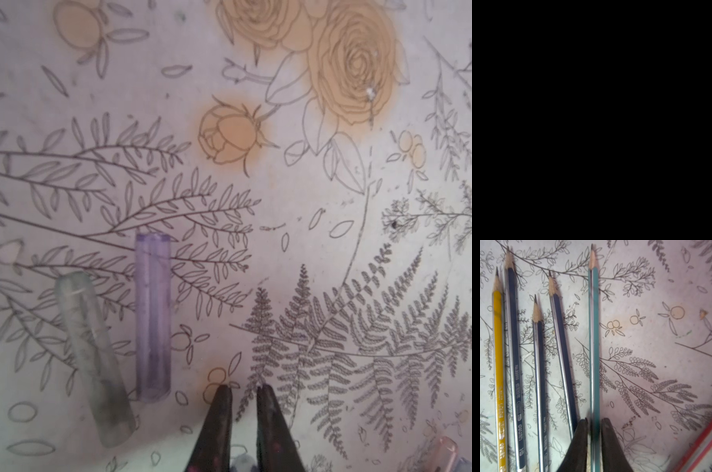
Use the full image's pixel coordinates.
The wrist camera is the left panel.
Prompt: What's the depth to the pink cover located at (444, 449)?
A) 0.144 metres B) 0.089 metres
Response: A

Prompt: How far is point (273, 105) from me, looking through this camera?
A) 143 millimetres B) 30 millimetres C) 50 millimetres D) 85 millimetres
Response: D

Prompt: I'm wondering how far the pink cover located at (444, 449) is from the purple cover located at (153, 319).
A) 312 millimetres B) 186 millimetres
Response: B

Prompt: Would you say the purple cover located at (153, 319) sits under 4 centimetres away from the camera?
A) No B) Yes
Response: A

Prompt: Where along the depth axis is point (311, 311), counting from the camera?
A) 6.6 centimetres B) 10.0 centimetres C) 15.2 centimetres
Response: B

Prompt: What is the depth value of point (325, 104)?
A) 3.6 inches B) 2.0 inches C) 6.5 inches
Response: A

